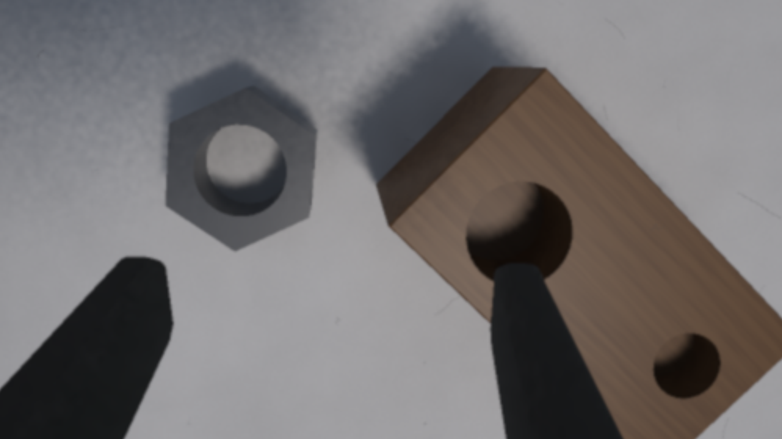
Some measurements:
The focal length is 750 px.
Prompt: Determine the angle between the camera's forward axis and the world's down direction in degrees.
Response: 12

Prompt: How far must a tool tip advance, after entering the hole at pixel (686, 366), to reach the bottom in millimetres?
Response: 14

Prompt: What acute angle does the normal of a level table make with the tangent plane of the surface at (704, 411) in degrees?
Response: 90

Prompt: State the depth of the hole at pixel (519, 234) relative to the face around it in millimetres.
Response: 25

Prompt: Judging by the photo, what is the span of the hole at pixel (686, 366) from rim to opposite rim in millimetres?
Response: 16

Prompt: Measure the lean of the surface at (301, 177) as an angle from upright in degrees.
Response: 90

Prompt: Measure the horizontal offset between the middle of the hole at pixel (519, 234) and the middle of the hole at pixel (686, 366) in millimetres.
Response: 52

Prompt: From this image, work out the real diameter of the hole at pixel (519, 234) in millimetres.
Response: 25

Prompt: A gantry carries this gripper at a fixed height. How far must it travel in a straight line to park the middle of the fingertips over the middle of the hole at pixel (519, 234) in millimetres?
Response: 42

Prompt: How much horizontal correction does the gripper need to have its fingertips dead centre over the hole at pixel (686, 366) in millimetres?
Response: 92

